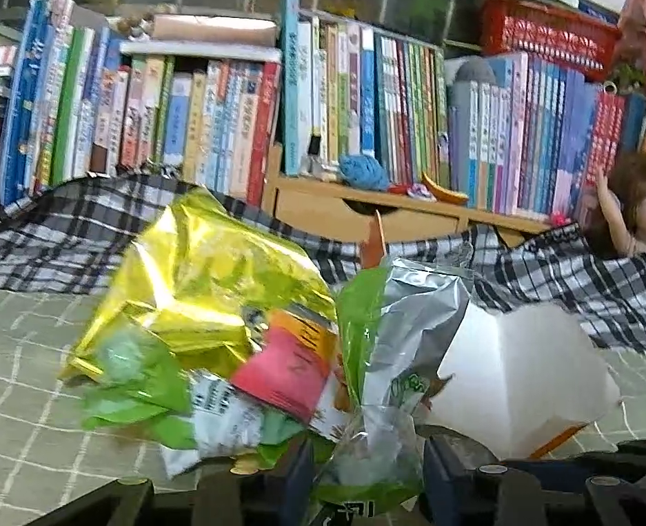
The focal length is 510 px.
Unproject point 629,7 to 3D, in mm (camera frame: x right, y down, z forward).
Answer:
(501, -456, 689)

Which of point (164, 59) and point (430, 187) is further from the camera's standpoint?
point (430, 187)

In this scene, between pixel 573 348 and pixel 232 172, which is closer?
pixel 573 348

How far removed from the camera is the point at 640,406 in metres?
0.341

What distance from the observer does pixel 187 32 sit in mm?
596

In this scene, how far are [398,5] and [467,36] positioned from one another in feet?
0.458

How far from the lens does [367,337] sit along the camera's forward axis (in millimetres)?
176

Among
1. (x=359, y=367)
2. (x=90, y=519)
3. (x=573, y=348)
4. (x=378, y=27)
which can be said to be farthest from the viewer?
(x=378, y=27)

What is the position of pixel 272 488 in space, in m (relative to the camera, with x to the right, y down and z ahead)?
(-0.011, 0.046, 0.098)

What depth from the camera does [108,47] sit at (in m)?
0.570

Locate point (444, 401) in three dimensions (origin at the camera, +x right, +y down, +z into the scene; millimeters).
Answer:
(64, 73, 262)

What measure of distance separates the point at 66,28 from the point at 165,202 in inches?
10.43

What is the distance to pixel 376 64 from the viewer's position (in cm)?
66.1

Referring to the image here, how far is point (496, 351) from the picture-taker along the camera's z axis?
0.291 m

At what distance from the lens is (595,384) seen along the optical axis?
0.724 feet

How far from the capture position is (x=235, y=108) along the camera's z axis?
2.038 ft

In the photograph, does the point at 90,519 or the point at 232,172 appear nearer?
the point at 90,519

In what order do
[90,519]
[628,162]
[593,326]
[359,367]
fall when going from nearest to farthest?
[90,519] → [359,367] → [593,326] → [628,162]

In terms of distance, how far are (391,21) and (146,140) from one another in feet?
1.643

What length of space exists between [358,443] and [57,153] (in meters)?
0.594

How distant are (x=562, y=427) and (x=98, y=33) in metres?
0.642

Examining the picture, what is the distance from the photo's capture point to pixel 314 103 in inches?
25.85

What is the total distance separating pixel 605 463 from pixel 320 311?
0.157 meters
